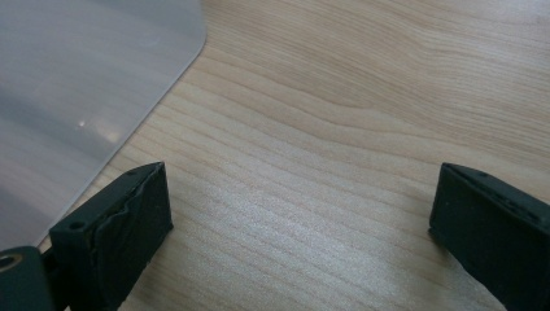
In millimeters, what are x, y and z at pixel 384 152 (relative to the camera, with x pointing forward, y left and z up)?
(111, -44, 2)

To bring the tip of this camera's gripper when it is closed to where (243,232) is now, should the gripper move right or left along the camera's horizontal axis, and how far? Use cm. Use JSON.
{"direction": "left", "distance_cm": 2.0}

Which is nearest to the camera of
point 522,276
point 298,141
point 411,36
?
point 522,276

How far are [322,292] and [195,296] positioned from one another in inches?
1.57

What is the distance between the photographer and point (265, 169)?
107mm

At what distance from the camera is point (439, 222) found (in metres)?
0.084

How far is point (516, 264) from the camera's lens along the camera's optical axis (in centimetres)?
6.3

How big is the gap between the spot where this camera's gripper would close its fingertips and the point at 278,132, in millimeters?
19

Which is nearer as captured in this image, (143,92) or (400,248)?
(400,248)

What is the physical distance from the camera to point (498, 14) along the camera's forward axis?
147 mm

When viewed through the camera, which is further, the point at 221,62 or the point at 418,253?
the point at 221,62

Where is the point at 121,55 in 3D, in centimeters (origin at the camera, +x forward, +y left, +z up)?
(13.2, 7.2, 4.8)

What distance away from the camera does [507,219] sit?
0.064m

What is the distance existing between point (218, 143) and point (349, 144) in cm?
5.2

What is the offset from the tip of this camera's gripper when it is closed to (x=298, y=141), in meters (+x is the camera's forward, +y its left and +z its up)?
(0.000, -0.001, 0.014)

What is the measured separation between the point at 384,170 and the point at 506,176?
1.82 inches

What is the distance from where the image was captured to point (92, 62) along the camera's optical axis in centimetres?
13.0

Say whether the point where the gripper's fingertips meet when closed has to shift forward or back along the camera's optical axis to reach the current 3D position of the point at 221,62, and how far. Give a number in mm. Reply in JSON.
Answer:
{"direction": "forward", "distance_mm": 19}

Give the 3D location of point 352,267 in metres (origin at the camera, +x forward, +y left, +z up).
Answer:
(0.092, -0.026, -0.036)

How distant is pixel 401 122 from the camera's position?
0.117 meters

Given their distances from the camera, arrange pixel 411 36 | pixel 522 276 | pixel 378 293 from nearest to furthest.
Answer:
pixel 522 276
pixel 378 293
pixel 411 36

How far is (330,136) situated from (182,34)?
90mm

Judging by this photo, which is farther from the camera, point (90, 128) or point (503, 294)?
point (90, 128)

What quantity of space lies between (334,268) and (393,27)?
0.399 ft

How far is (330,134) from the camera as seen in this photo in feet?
0.375

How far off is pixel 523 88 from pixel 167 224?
0.523ft

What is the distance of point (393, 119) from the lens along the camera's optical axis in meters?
0.118
